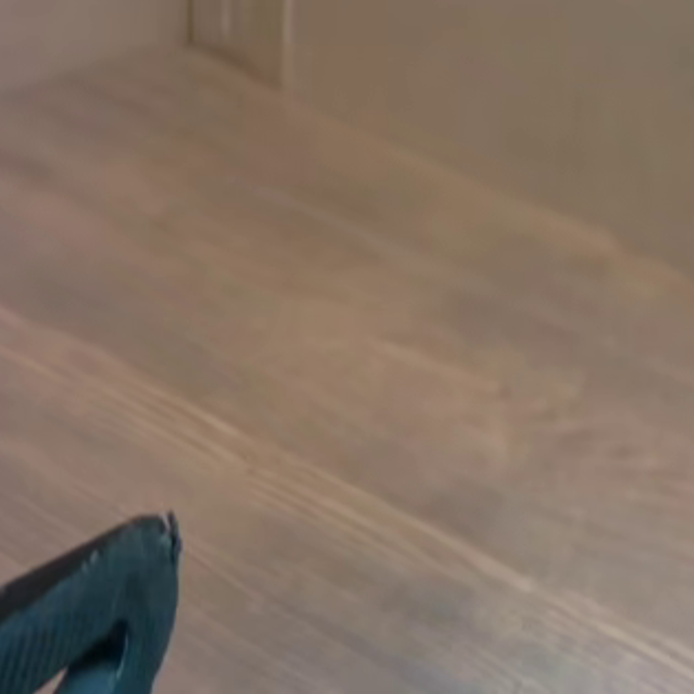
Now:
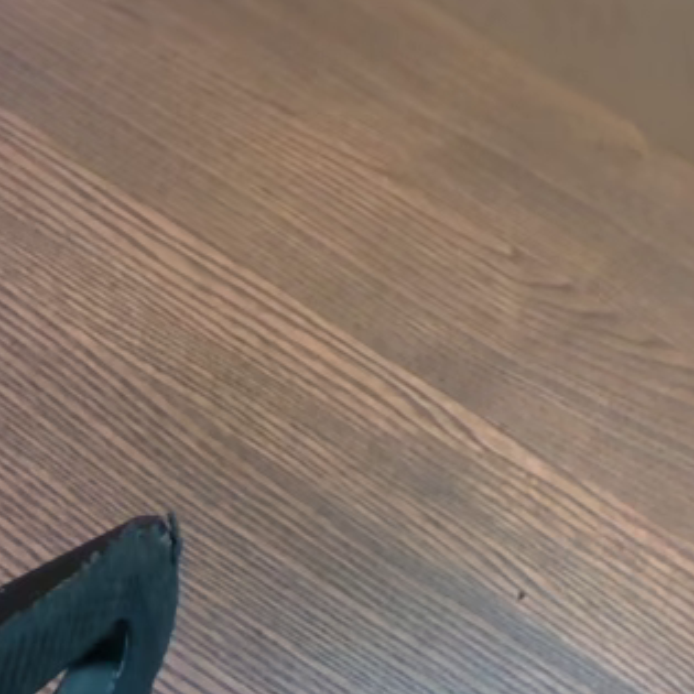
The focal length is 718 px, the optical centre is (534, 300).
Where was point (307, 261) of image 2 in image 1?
[330, 433]
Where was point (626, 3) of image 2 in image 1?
[583, 135]
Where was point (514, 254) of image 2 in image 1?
[501, 390]
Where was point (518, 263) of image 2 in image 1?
[505, 398]
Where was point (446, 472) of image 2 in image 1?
[452, 602]
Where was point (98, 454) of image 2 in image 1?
[190, 630]
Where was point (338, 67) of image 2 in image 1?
[341, 239]
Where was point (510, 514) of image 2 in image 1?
[506, 630]
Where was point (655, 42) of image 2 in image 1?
[612, 165]
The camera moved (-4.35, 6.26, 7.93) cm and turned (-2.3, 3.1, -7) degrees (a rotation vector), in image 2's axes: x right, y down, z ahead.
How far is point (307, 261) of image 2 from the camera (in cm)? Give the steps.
Match in image 1: (330, 433)
Lens distortion: small
With the camera's turn undone = (330, 433) rotated by (2.3, -3.1, 7) degrees = (276, 377)
Parallax in y = 377 - 261 = 116 px
Pixels from centre = 377 - 300 = 77 px
Depth = (focal length * move down - pixels from centre * move ahead) / parallax = (718 * 6.26 - 77 * 7.93) / 116 = (4494.68 - 610.61) / 116 = 3884.07 / 116 = 33.5 cm
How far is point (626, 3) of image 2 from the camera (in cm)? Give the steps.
Match in image 1: (583, 135)
Lens distortion: small
With the camera's turn undone = (583, 135) rotated by (2.3, -3.1, 7) degrees = (566, 110)
Parallax in y = 110 - 3 = 107 px
Pixels from centre = 110 - 300 = -190 px
Depth = (focal length * move down - pixels from centre * move ahead) / parallax = (718 * 6.26 - (-190) * 7.93) / 107 = (4494.68 - (-1506.7)) / 107 = 6001.38 / 107 = 56.1 cm
